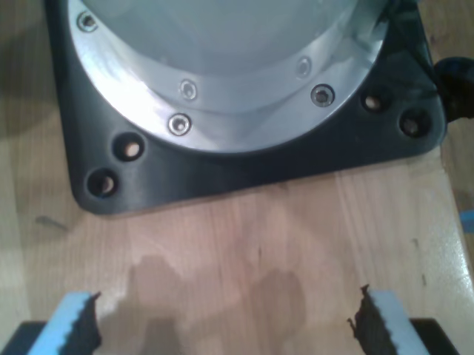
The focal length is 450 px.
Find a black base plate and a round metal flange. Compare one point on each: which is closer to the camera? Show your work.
Black base plate: at (358, 137), depth ≈ 17.5 cm
Round metal flange: at (262, 109), depth ≈ 13.5 cm
Compare the depths: 13.5 < 17.5
Answer: round metal flange
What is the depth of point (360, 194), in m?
0.177
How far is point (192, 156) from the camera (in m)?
0.167
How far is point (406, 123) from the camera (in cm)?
17.7
